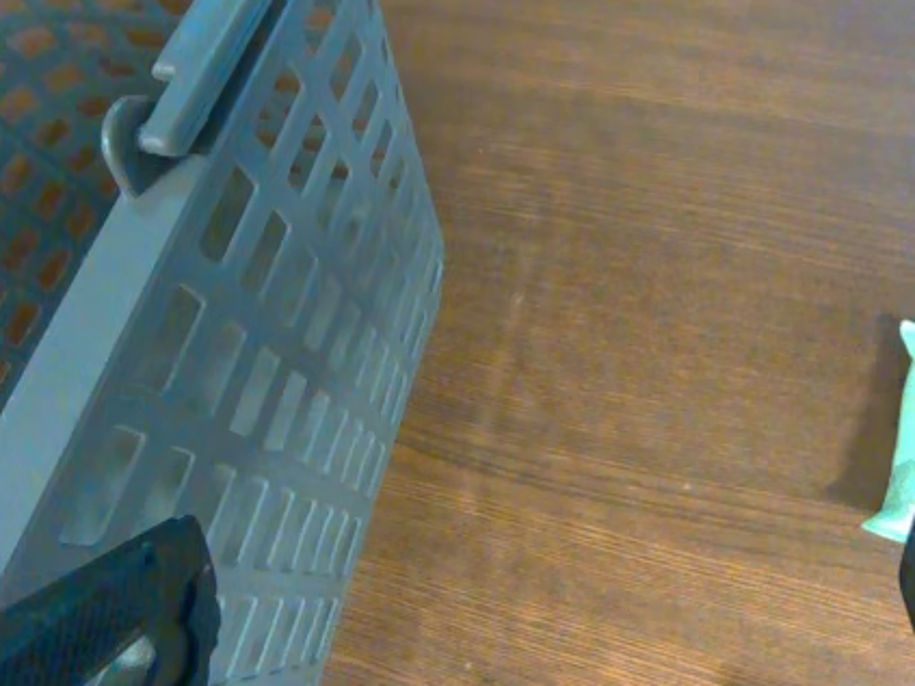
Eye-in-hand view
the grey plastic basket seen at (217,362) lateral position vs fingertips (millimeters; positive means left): 91
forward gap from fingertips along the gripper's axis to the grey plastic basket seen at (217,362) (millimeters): 89
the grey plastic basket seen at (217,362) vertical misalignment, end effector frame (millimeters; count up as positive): -24
